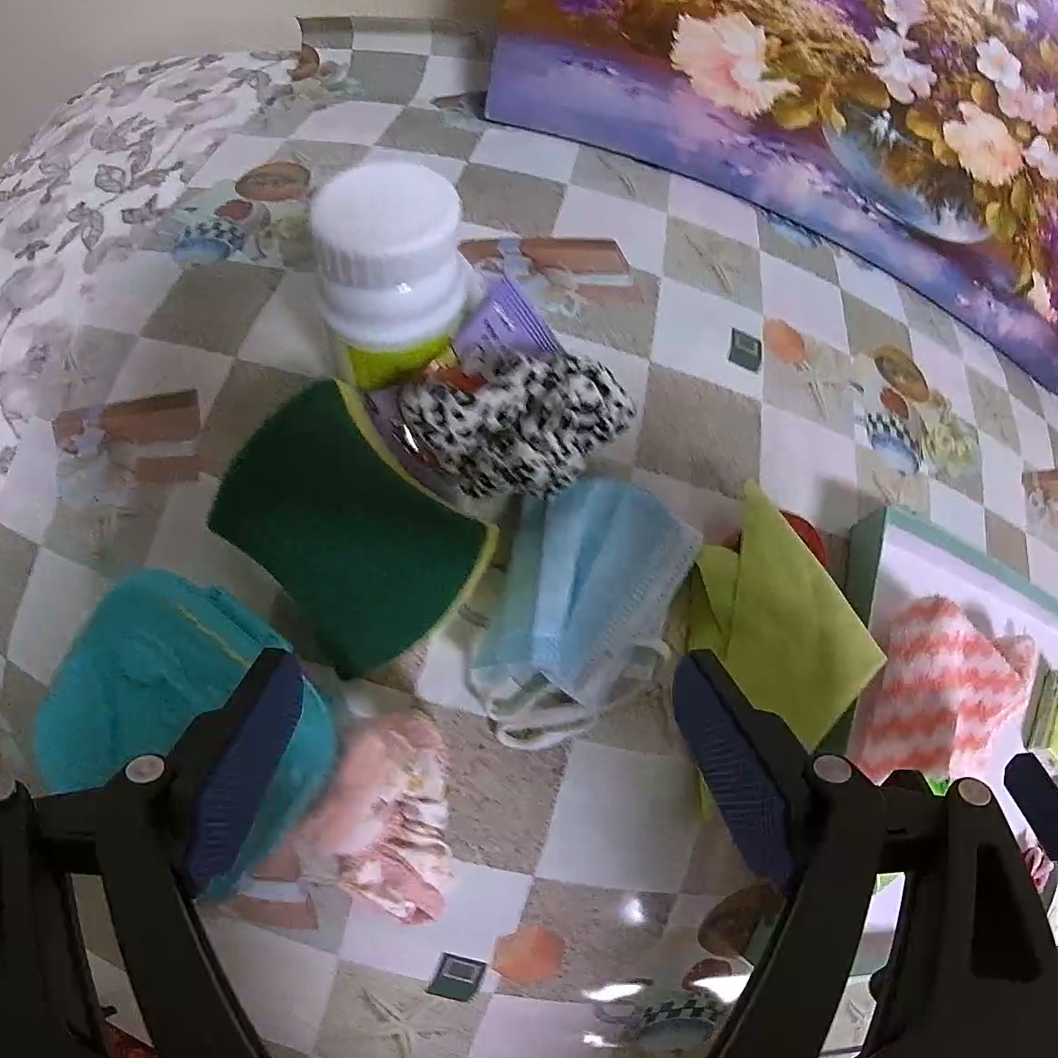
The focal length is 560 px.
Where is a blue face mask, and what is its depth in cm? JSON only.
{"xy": [599, 566], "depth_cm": 20.4}
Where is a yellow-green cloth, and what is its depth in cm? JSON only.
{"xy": [764, 607], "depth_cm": 20.4}
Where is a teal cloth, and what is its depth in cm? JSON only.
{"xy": [162, 652], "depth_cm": 12.2}
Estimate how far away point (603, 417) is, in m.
0.199
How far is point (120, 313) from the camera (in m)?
0.254
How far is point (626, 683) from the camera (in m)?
0.205
